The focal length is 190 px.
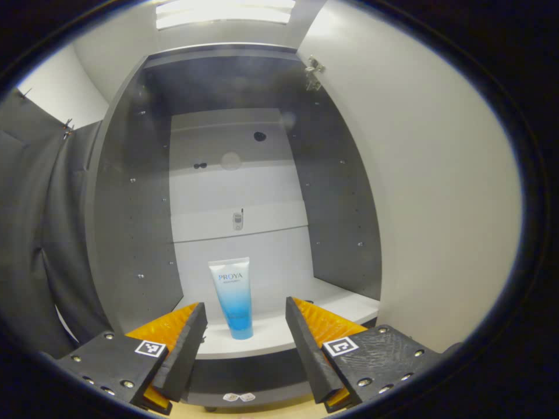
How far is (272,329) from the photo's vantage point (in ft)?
0.72

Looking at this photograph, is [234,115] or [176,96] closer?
[176,96]

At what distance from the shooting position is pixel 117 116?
165mm

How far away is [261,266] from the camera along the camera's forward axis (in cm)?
47.9

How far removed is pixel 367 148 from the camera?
251mm

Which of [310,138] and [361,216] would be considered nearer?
[361,216]

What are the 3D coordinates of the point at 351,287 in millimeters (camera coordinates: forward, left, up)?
(321, -150, -171)

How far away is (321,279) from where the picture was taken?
0.45m

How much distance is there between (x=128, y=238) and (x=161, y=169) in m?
0.27

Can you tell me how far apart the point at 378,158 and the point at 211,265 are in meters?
0.28

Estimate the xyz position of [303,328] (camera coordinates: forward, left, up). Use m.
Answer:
(0.094, -0.020, -0.084)

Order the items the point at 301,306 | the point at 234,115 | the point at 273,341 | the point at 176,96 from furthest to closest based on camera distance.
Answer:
1. the point at 234,115
2. the point at 176,96
3. the point at 273,341
4. the point at 301,306

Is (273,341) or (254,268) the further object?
(254,268)

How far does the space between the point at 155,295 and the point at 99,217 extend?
0.20 m

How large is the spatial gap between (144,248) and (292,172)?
0.47 m

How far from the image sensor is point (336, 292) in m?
0.33

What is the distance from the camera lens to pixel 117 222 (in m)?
0.18

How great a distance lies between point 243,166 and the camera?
0.54m

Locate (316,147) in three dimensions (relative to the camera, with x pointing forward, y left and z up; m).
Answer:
(0.417, -0.093, 0.166)

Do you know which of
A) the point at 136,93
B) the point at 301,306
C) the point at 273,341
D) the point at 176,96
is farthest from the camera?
the point at 176,96

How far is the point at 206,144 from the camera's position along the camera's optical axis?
52.7cm

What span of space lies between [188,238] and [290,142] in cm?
45.0

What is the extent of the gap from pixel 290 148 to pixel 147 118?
16.95 inches
